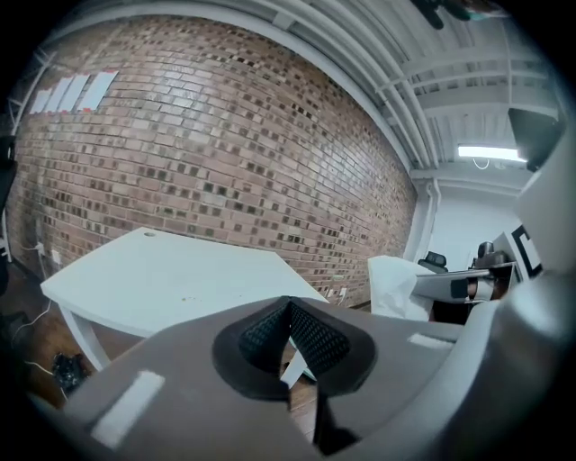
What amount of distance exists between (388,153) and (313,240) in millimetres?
1632

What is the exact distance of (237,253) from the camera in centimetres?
65.8

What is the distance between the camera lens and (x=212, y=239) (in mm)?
712

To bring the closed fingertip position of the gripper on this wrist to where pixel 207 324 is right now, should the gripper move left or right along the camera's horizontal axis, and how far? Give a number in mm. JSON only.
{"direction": "left", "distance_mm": 53}

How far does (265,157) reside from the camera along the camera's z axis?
0.755 metres

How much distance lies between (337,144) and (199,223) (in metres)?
1.170

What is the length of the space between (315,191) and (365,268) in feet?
4.156

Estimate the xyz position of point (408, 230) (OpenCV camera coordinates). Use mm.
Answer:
(2497, 30, 2240)

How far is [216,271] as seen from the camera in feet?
1.386

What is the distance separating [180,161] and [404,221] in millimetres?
3098

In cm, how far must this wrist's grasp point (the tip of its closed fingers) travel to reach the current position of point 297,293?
38.1

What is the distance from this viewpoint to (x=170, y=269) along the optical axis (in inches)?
12.79

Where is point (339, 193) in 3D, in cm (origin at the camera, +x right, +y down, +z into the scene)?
(45.1, -31.1, 109.1)

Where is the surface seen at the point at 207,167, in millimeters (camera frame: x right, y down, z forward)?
(-422, -333, 624)

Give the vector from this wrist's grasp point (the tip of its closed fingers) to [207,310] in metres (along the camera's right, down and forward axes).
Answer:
(-0.182, 0.124, 0.137)

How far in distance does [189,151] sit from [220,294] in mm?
714

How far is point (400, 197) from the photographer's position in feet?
5.779

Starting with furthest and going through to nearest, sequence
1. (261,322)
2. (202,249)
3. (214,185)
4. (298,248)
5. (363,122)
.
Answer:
(363,122)
(298,248)
(214,185)
(202,249)
(261,322)

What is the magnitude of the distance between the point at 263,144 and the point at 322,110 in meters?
0.634

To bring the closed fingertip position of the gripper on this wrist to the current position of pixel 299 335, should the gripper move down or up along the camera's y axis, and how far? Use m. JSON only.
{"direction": "down", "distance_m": 0.027}

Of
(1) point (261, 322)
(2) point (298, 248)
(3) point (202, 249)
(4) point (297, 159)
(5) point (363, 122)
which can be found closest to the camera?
(1) point (261, 322)

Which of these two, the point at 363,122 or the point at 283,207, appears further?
the point at 363,122

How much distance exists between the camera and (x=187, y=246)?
52.8cm

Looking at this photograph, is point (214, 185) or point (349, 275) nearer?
point (214, 185)

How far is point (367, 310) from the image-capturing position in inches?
67.46

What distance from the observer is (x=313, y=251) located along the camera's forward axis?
3.516 ft

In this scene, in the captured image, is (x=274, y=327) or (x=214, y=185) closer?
(x=274, y=327)
